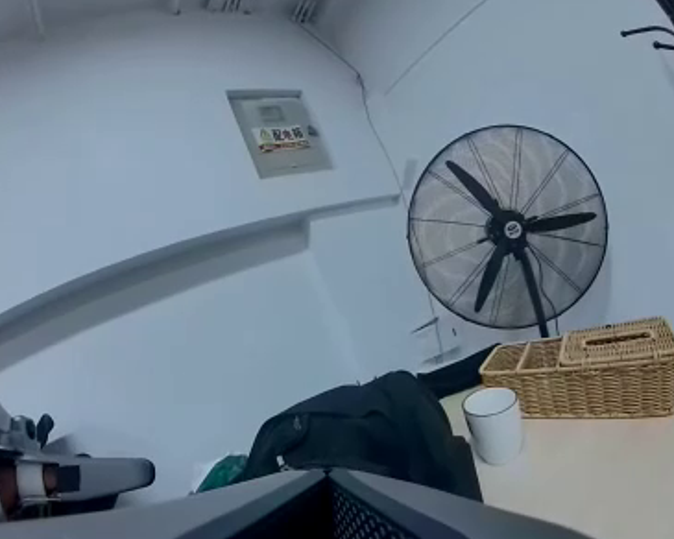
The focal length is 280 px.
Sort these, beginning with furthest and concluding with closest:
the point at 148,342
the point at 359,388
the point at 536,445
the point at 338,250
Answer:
the point at 338,250
the point at 148,342
the point at 359,388
the point at 536,445

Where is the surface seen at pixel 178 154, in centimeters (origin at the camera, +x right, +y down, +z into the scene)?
(-68.8, -53.7, 115.1)

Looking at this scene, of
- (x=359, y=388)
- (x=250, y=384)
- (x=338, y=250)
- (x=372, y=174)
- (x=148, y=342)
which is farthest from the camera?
(x=372, y=174)

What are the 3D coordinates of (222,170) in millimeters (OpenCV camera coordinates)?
(-506, -458, 1225)

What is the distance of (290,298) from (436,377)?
0.864 metres

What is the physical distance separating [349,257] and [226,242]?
0.618 metres

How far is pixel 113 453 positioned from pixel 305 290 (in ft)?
3.719

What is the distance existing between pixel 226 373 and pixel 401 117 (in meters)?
1.717

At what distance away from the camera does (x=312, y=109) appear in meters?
1.599

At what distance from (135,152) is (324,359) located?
50.99 inches

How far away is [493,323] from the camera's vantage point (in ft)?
3.392

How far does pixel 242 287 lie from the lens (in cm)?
125.6

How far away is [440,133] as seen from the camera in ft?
4.928

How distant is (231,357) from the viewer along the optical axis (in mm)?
1132

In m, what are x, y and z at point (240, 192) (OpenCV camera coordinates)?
(-0.420, -0.350, 1.231)

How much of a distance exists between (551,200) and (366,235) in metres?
0.907

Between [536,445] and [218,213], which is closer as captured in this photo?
[536,445]

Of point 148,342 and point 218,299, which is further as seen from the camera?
point 218,299

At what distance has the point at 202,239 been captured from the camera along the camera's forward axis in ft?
3.702

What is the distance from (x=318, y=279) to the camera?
146.1cm

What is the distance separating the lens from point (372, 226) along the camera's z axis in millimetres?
1602

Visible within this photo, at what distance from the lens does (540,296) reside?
1022mm

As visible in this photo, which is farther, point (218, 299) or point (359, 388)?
point (218, 299)
